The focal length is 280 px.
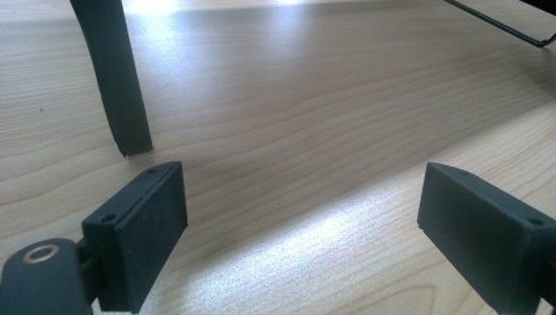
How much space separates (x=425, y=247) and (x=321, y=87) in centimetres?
12.4

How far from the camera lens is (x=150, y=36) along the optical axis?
21.2cm

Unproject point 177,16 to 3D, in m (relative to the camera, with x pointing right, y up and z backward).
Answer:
(-0.084, 0.120, -0.240)

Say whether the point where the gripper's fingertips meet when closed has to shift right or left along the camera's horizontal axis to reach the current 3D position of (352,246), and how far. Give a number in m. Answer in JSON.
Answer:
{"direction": "right", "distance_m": 0.023}

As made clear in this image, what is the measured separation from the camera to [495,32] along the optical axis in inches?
13.86

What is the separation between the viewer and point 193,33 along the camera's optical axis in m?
0.225

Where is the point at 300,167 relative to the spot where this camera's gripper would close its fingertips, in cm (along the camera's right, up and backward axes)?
(0.2, 0.1, -3.9)

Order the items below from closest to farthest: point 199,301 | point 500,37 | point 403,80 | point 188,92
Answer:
point 199,301 < point 188,92 < point 403,80 < point 500,37

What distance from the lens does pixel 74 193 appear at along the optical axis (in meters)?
0.120

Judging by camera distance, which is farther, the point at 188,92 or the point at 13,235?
the point at 188,92

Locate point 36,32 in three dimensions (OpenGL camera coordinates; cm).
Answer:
(-16.4, 8.5, -19.2)

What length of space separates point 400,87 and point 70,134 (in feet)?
0.727

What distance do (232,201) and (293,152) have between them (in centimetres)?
4.5

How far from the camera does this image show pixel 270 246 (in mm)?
119

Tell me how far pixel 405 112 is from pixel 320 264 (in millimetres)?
135

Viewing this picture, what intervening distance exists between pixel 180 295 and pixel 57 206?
6.4cm

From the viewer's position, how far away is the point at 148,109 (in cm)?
16.1

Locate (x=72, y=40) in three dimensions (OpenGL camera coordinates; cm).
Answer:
(-13.9, 8.0, -19.3)

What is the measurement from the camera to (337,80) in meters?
0.215

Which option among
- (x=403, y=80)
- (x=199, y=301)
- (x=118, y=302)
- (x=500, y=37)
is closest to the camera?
(x=118, y=302)

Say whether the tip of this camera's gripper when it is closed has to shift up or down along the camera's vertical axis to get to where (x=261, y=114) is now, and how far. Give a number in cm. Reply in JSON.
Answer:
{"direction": "up", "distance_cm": 3.2}

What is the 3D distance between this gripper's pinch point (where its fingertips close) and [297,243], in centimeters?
3.2

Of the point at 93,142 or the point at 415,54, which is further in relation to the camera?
the point at 415,54

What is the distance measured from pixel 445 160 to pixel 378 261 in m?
0.090

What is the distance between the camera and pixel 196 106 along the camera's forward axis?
16.9cm

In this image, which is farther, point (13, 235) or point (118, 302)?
point (13, 235)

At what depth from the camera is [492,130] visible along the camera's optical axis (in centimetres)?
20.5
